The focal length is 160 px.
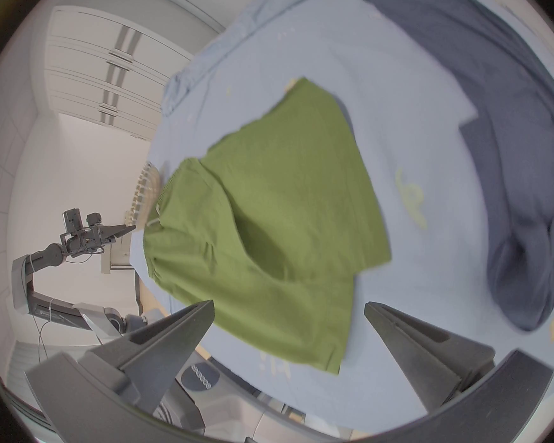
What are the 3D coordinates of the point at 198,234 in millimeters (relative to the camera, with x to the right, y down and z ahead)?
(-126, 20, 251)

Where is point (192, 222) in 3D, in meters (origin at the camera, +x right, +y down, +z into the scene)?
(-0.135, 0.002, 0.249)

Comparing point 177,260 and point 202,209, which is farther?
point 177,260

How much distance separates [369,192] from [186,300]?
31.9 centimetres

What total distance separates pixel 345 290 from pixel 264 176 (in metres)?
0.15

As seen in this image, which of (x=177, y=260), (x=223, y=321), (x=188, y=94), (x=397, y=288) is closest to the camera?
(x=397, y=288)

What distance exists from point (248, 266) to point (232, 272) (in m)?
0.03

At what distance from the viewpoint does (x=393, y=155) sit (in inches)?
4.78

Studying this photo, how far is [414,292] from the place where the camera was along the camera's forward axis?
97 mm

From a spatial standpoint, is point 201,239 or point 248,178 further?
point 201,239

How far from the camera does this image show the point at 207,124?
364 millimetres

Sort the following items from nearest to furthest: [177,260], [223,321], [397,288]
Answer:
[397,288] < [223,321] < [177,260]

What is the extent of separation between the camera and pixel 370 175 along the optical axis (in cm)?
13.3

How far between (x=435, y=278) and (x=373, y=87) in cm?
20.1

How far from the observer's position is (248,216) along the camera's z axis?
205 millimetres

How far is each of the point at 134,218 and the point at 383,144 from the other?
0.64 m

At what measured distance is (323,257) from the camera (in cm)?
14.5

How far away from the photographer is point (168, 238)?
1.021ft

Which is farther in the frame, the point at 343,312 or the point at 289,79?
the point at 289,79

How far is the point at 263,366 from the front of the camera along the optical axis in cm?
16.6

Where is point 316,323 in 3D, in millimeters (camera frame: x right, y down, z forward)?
(35, 92, 132)

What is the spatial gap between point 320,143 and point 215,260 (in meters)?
0.22

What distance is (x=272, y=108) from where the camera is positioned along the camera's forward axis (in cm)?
22.0
